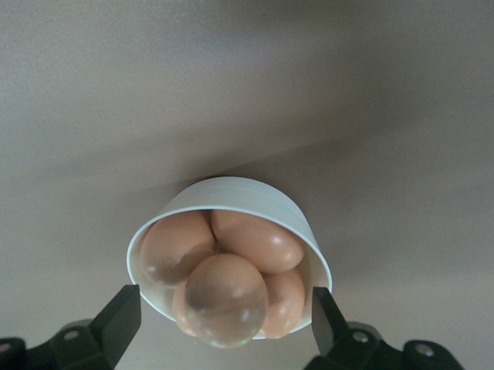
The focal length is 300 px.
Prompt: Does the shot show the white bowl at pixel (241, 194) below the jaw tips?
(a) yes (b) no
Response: b

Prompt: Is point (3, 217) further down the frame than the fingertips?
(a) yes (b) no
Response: b

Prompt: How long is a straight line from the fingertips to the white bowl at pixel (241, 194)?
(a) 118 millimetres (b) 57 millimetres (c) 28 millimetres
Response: b

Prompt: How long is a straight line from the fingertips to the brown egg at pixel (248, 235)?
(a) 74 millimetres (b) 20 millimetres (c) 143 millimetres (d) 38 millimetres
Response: d

